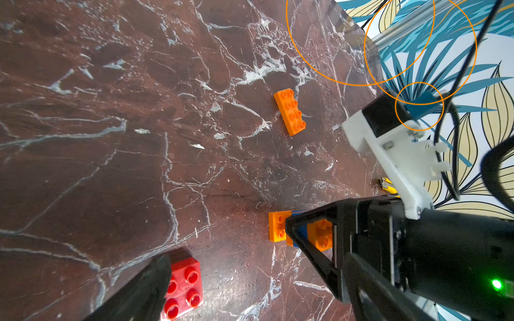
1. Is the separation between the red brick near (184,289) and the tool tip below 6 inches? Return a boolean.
True
